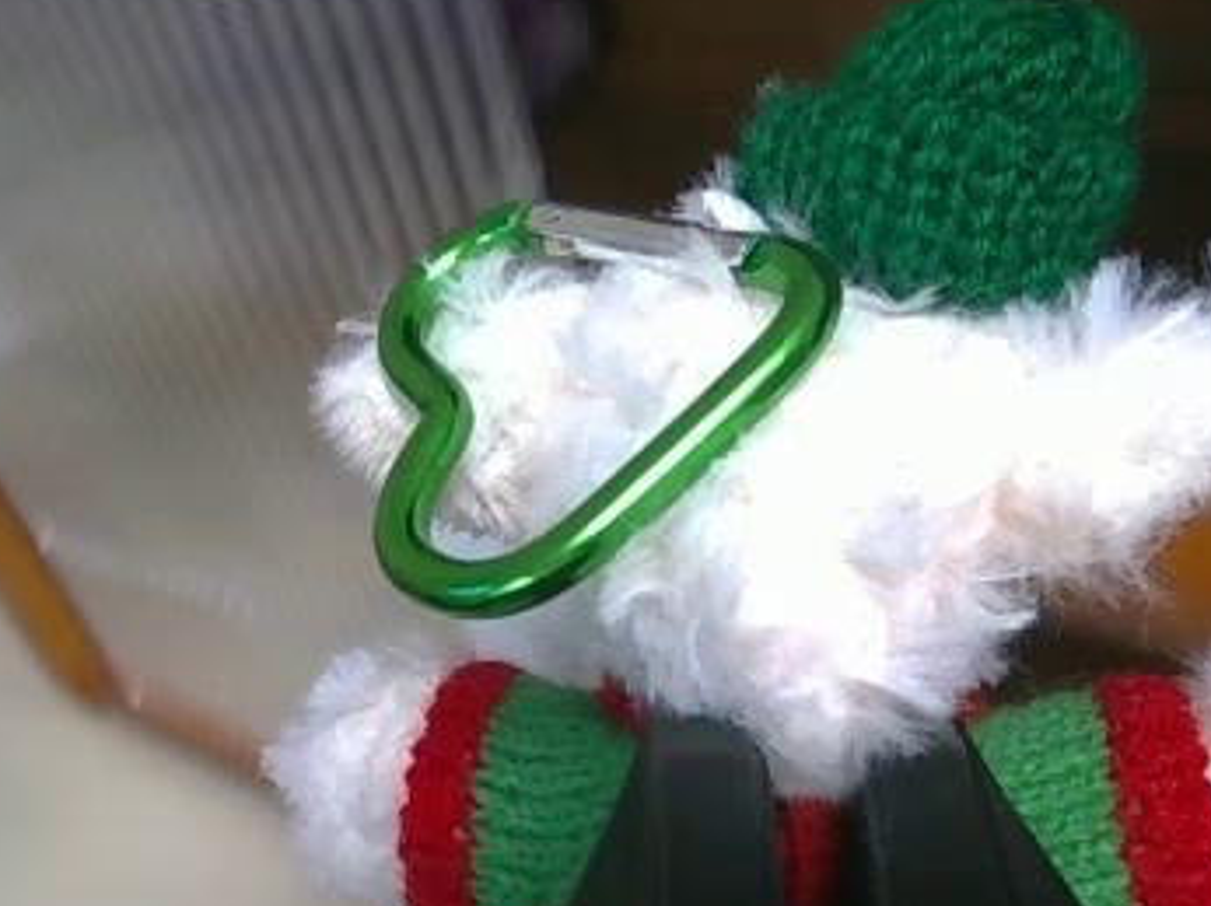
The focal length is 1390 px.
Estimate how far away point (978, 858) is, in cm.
8.4
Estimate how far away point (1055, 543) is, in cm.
10.4
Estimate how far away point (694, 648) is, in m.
0.10
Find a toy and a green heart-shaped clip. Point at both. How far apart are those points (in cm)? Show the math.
Toy: pixel (1023, 400), depth ≈ 10.2 cm
Green heart-shaped clip: pixel (495, 585), depth ≈ 9.8 cm
Difference in the image plane ≈ 4.1 cm
Depth difference = 10.2 - 9.8 = 0.4 cm
Distance = √(difference in the image plane² + depth difference²) = √(4.1² + 0.4²) = 4.1 cm
